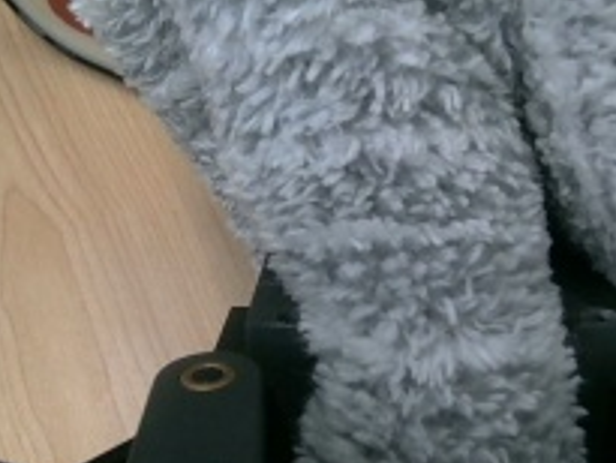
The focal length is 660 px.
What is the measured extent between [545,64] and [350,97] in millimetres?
23

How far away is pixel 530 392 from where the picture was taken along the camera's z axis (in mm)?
68

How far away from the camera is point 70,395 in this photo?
0.536 feet

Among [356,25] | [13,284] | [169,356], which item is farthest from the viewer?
[13,284]

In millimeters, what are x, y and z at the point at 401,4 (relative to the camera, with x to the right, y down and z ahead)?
(10, -24, 69)

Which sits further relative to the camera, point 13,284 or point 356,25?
point 13,284

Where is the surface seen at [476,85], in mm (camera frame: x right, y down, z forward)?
(19, -16, 70)

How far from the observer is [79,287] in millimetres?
172

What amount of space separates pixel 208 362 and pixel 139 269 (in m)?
0.095

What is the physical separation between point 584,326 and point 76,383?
5.09 inches

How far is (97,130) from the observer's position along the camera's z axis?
0.186 m

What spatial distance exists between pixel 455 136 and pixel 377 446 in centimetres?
3.4

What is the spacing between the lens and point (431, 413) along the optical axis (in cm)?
6.8

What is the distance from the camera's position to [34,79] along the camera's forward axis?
7.93 inches

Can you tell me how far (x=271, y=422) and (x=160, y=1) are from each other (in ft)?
0.171

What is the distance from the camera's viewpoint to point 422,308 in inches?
2.72

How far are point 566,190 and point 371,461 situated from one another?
3.9cm

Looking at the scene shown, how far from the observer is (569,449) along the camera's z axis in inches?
2.75

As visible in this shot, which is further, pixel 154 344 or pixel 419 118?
pixel 154 344

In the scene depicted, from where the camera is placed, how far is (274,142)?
0.073 meters

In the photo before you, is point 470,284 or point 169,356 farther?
point 169,356

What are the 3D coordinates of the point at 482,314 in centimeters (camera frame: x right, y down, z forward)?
(1.9, 0.9, 6.8)

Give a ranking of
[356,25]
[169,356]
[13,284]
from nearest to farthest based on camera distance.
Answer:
[356,25] < [169,356] < [13,284]
